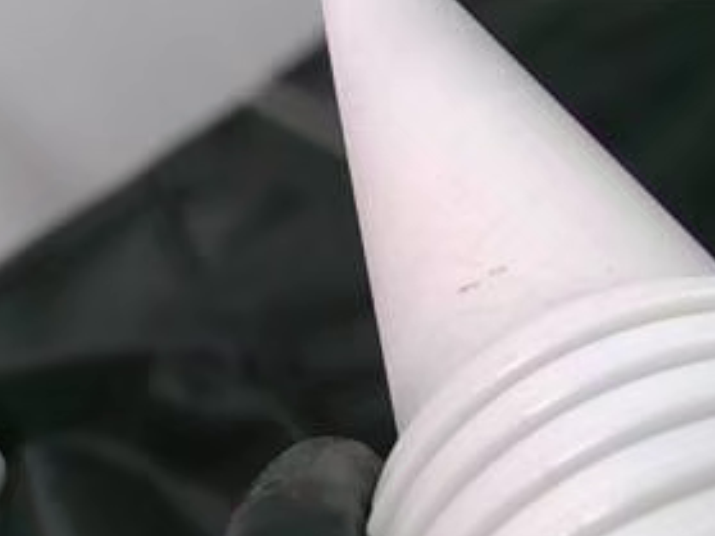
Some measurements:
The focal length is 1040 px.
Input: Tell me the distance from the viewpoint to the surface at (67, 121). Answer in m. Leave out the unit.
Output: 0.548
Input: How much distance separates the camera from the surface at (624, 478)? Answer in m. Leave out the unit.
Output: 0.057
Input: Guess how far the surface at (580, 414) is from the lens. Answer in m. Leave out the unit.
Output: 0.062
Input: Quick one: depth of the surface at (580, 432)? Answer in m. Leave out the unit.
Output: 0.060
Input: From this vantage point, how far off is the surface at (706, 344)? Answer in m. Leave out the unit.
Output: 0.063
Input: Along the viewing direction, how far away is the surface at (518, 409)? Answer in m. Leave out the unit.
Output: 0.064
